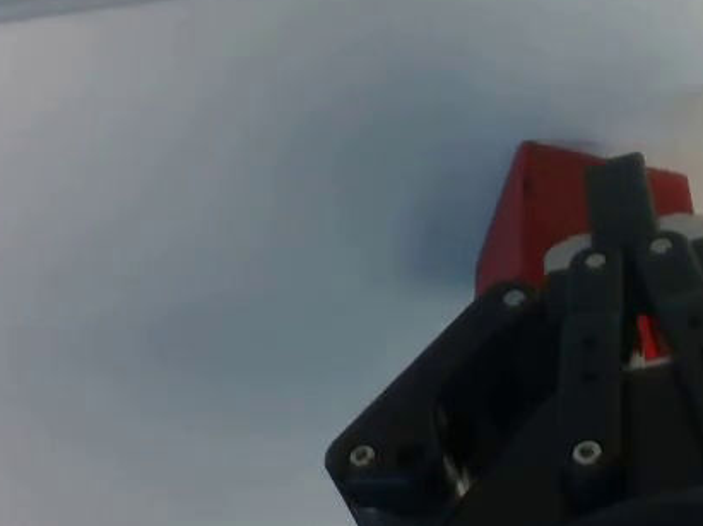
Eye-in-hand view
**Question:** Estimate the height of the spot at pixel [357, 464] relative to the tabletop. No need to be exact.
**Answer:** It's 5 in up.

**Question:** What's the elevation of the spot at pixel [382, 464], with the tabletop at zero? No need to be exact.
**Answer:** It's 5 in up.

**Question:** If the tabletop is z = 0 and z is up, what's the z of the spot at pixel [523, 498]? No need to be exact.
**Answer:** Its height is 6 in.

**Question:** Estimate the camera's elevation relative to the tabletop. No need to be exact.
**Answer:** It's 9 in up.

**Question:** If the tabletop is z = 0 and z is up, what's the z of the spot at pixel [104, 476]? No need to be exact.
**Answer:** It's 0 in up.

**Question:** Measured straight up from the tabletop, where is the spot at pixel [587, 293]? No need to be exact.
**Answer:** It's 4 in up.

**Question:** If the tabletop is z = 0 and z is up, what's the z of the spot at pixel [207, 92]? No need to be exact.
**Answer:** Its height is 0 in.

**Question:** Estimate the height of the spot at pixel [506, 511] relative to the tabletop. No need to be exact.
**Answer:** Its height is 6 in.

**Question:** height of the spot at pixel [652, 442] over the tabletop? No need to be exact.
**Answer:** It's 6 in up.

